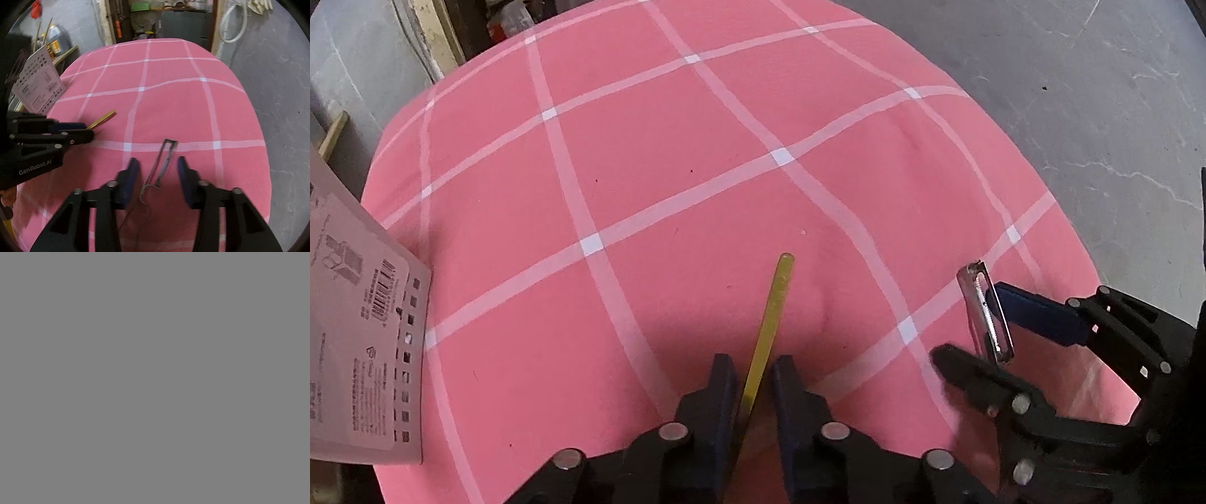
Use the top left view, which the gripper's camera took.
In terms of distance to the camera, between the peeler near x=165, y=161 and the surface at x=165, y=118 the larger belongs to the surface at x=165, y=118.
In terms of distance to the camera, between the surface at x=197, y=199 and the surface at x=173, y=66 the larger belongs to the surface at x=173, y=66.
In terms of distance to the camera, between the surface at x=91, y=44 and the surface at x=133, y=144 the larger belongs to the surface at x=91, y=44.
